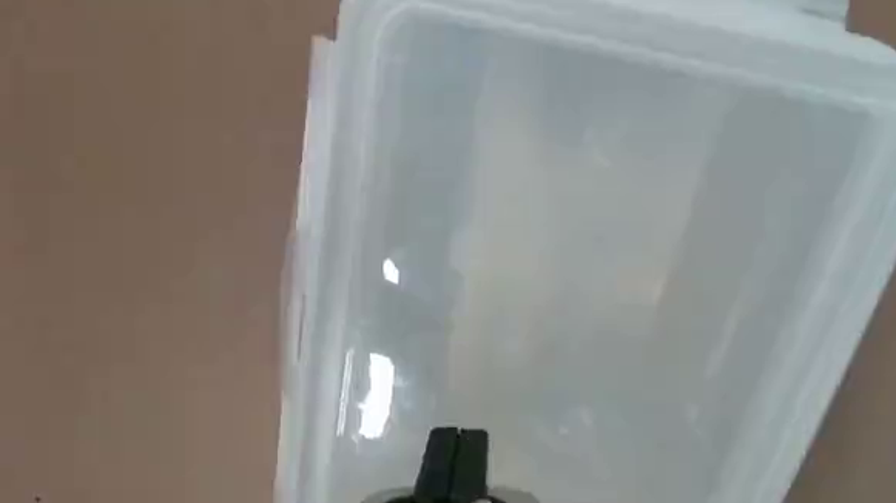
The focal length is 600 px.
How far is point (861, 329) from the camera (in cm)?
16.7
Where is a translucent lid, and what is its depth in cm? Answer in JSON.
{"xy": [602, 258], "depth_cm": 28.6}
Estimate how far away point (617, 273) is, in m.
0.289
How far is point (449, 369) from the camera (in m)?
0.306
